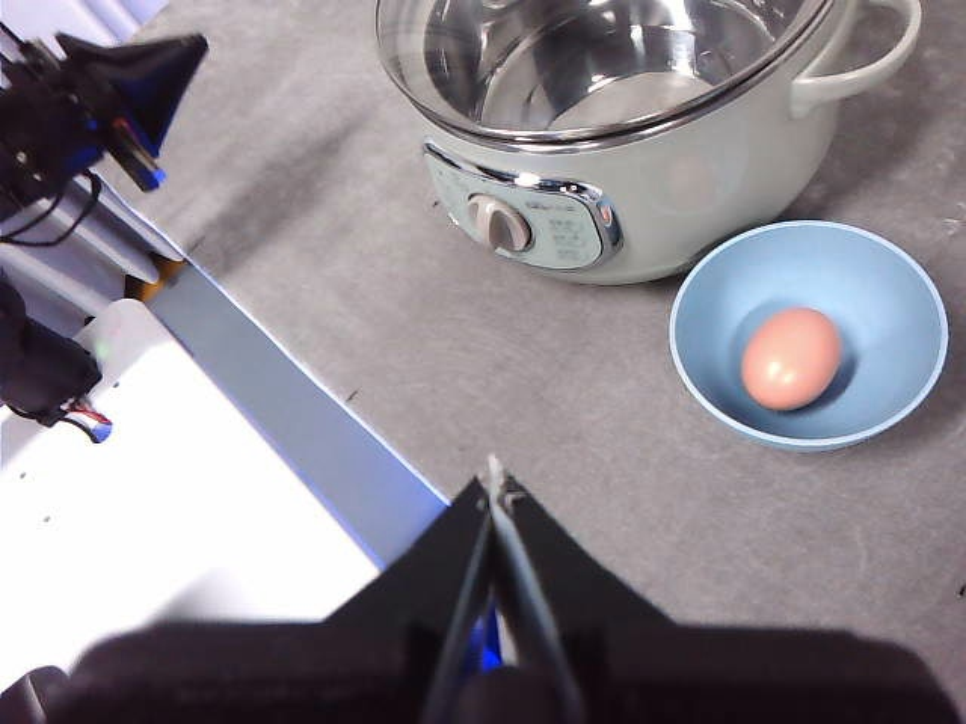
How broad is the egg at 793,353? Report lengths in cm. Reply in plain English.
The true width of the egg at 793,353 is 5.5 cm.
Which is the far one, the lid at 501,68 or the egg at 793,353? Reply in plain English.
Comparing the egg at 793,353 and the lid at 501,68, the more distant object is the lid.
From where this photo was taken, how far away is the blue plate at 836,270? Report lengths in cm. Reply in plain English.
Relative to the camera, the blue plate at 836,270 sits at a depth of 35.7 cm.
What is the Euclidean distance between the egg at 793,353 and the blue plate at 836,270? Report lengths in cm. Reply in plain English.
A straight line from the egg at 793,353 to the blue plate at 836,270 would be 5.7 cm long.
